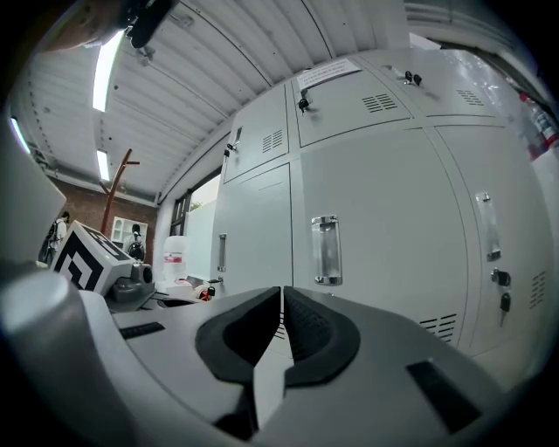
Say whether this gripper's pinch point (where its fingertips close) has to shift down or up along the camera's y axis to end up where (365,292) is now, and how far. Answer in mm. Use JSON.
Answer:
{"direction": "down", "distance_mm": 49}

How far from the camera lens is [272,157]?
323 millimetres

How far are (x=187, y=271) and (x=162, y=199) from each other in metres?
3.37

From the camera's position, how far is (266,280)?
0.839ft

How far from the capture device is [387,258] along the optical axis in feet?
0.50

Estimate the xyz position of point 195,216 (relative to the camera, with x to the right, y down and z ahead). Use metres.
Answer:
(-1.643, -0.116, 2.283)

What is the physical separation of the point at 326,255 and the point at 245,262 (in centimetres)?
18.7

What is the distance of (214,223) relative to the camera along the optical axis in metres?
0.41

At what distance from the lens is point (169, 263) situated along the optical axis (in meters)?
1.05

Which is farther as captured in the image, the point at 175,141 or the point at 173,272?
the point at 175,141

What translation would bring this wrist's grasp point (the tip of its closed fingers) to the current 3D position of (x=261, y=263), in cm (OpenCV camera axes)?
(-3.3, 3.5, 16.6)

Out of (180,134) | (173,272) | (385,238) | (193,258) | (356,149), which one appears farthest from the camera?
(193,258)

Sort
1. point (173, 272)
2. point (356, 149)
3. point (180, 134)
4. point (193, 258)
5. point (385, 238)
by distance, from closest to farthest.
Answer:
point (385, 238)
point (356, 149)
point (173, 272)
point (180, 134)
point (193, 258)

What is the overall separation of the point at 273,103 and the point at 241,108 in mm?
1427

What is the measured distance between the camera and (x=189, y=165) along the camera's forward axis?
2045mm

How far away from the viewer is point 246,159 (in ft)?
1.27

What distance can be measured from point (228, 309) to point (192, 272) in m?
2.54

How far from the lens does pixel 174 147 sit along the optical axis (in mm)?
1771

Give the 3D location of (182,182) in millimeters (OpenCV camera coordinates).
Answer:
(-2157, -879, 2435)

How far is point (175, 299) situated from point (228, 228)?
0.25 m

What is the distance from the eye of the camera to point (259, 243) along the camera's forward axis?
28.6 cm

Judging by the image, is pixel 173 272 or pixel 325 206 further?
pixel 173 272

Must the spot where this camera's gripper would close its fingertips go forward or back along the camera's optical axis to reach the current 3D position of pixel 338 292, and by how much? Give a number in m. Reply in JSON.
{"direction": "forward", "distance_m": 0.073}

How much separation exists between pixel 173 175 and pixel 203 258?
2244 millimetres

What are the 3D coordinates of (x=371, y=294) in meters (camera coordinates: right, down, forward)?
(0.131, 0.104, 0.153)

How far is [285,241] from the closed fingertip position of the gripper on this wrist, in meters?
0.15

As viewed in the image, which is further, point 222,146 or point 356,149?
point 222,146
